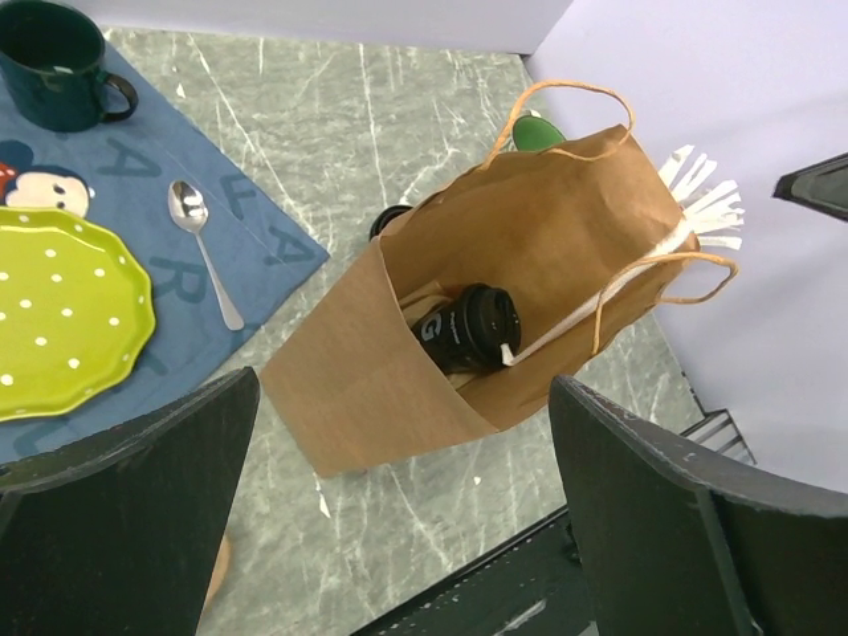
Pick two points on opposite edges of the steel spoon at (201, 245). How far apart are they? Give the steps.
Real size ≈ 17.4 cm
Edges: (176, 180), (236, 331)
Apparent size = sqrt((236 - 176)^2 + (331 - 180)^2) = 162 px
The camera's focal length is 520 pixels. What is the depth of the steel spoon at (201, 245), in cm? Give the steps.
Depth = focal length * real size / apparent size = 520 * 17.4 / 162 = 55.9 cm
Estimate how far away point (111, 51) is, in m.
0.579
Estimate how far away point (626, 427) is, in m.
0.100
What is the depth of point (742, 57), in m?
0.681
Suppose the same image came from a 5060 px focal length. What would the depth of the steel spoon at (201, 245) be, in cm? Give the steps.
Depth = focal length * real size / apparent size = 5060 * 17.4 / 162 = 543.5 cm
